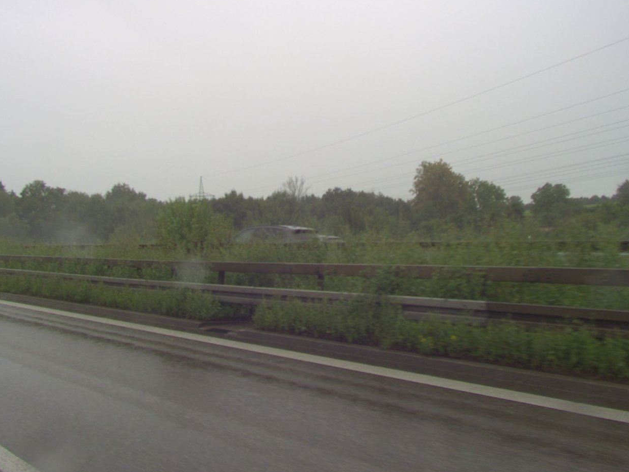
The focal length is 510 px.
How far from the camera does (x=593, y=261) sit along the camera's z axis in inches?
256

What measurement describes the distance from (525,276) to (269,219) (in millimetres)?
5700

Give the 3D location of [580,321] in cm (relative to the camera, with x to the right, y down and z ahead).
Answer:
(286, 89, 567)

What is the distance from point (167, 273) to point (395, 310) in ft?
18.0

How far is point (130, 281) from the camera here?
37.2 ft

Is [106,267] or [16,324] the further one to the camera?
[16,324]

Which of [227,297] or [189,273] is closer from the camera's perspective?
[227,297]

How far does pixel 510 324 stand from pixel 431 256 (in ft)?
5.99

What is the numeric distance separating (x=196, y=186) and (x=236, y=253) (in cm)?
244

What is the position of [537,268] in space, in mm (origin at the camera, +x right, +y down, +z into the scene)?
(2619, 367, 6149)

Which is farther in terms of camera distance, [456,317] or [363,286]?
[363,286]

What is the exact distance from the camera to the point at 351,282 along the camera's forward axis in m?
8.44

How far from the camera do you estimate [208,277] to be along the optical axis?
993 cm

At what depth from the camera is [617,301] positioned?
599 centimetres

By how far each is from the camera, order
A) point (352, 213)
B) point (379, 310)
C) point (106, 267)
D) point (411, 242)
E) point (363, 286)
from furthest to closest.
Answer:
point (352, 213), point (106, 267), point (411, 242), point (363, 286), point (379, 310)

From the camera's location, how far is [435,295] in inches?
277

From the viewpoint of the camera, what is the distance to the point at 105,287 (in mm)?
11495

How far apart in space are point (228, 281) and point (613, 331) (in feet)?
23.6

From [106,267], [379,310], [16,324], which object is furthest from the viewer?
[16,324]

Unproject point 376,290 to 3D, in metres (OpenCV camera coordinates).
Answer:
(0.91, 0.79, 7.63)

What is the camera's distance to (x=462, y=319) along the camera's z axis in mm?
6420

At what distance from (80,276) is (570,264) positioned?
35.8 ft

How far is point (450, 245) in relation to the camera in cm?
828
